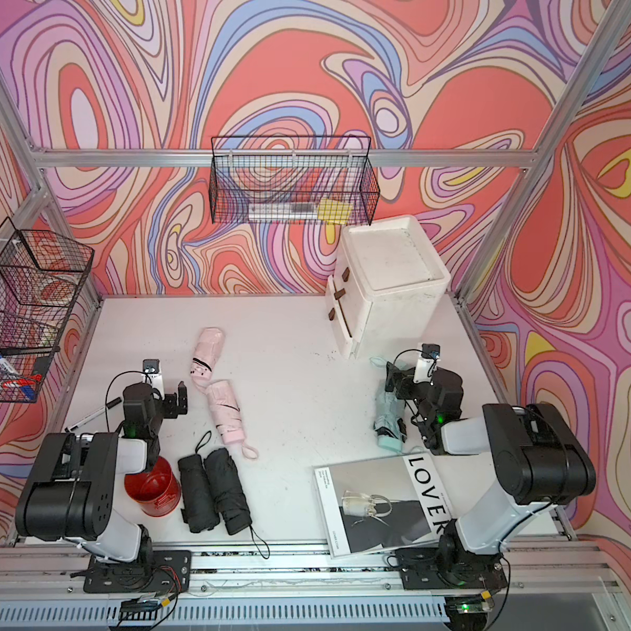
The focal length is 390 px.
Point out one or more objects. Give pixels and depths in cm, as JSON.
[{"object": "transparent box in basket", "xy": [294, 211], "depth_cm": 83.8}, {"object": "yellow item in basket", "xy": [328, 207], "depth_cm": 92.0}]
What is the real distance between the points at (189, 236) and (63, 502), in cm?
80.8
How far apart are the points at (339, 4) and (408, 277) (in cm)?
56.8
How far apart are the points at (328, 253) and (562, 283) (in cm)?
57.4
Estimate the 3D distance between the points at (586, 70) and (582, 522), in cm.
92.6
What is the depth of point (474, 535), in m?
0.620
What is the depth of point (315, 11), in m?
0.735
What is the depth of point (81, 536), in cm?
45.5
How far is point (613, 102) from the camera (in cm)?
73.5
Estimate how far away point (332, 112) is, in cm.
86.3
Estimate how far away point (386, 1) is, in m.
0.724
